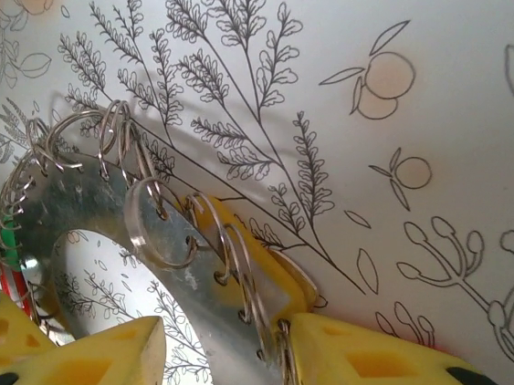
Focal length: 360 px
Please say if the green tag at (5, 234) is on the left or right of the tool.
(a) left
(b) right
a
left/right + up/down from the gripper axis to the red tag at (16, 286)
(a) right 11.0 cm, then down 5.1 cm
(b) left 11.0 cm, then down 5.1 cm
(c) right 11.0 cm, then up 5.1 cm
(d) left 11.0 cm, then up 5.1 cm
b
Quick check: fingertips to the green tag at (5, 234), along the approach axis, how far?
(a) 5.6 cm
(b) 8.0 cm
b
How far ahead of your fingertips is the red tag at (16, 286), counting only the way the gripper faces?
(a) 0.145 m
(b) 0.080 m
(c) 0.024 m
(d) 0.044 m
b
